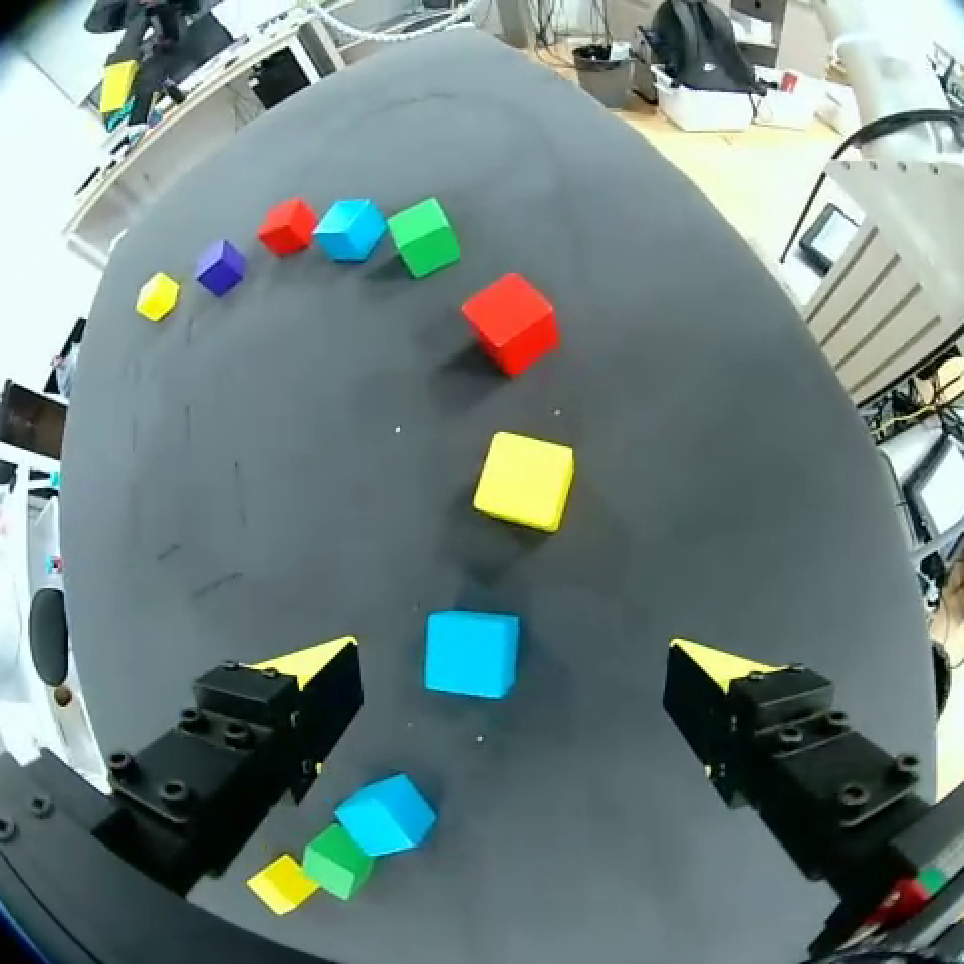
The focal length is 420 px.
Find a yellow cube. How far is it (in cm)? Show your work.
Pixel: (525, 480)
Opposite edges: (483, 469), (567, 491)
Apparent size = √((567 − 483)² + (491 − 469)²) = 87 px
Physical size ≈ 3.2 cm
Depth = focal length × physical size / apparent size = 420 × 3.2 / 87 = 15.4 cm
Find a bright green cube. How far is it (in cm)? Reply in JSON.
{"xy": [422, 235], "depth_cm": 18.8}
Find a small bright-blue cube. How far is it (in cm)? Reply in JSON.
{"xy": [472, 647], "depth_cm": 14.7}
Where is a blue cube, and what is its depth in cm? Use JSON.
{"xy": [352, 225], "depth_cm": 20.2}
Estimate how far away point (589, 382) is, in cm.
18.8
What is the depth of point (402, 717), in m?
0.17
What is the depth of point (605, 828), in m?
0.14
